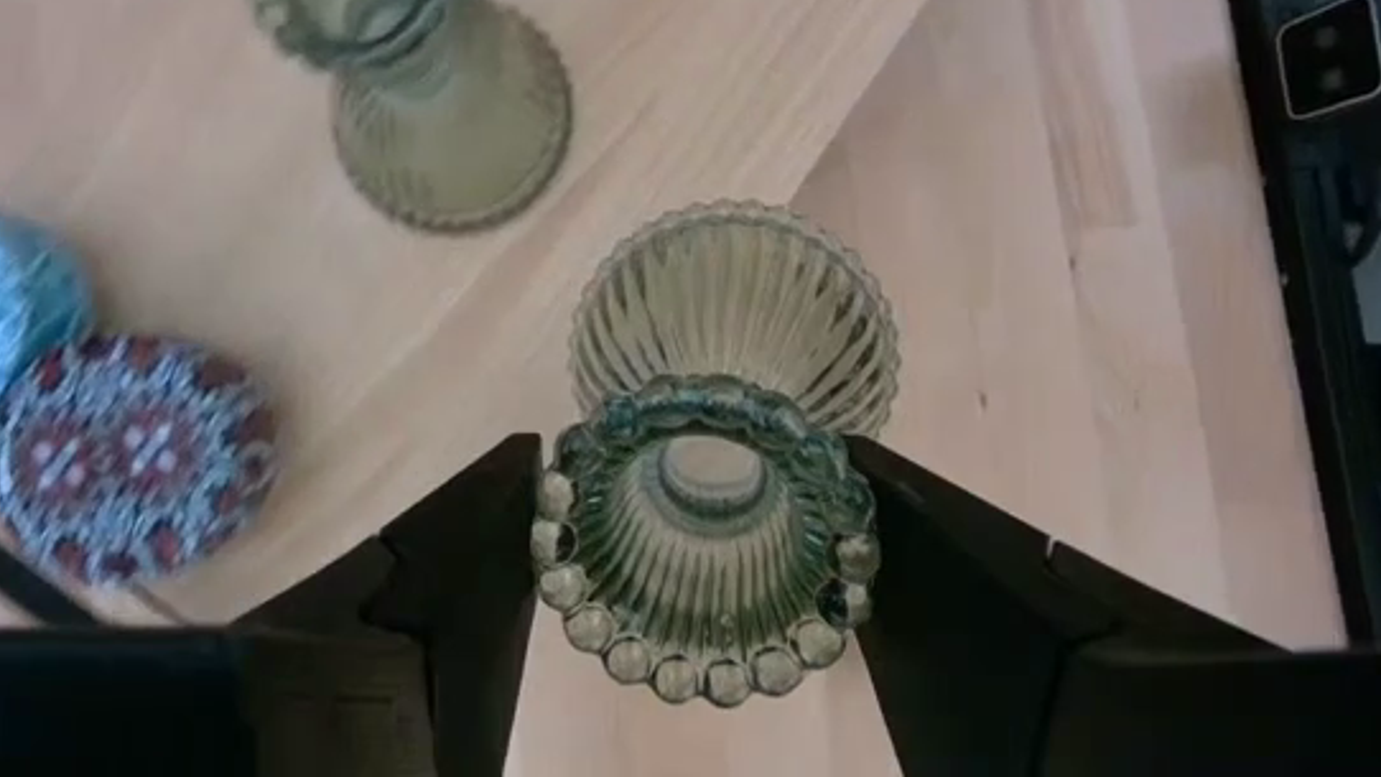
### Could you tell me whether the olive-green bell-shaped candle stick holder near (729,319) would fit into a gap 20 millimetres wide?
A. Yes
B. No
B

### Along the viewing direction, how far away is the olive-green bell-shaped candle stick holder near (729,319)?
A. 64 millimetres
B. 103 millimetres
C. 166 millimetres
B

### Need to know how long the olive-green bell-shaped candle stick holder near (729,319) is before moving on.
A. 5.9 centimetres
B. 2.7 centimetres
A

